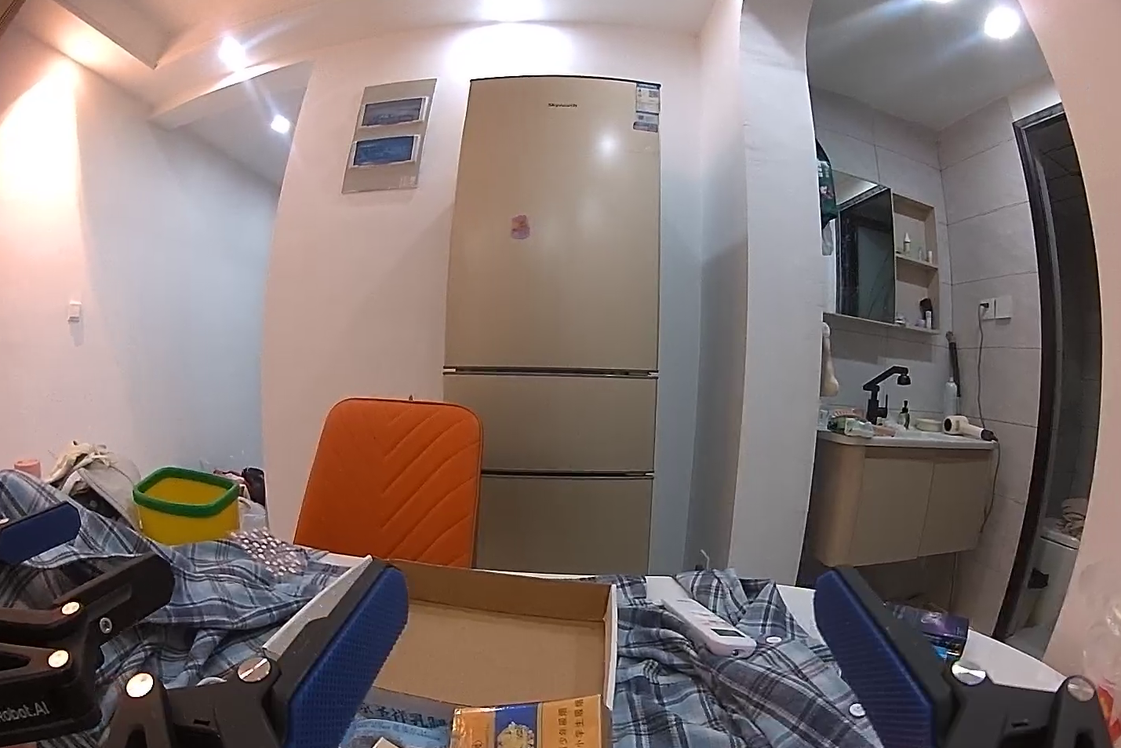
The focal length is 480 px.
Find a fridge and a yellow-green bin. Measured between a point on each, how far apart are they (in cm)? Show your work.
Fridge: at (551, 340), depth ≈ 113.7 cm
Yellow-green bin: at (210, 510), depth ≈ 38.4 cm
Gap across the image ≈ 41.8 cm
Depth gap = 113.7 - 38.4 = 75.3 cm
Total distance = √(gap across the image² + depth gap²) = √(41.8² + 75.3²) = 86.1 cm
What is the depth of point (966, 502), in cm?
137.7
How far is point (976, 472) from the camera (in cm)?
136.4
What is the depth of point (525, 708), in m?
0.22
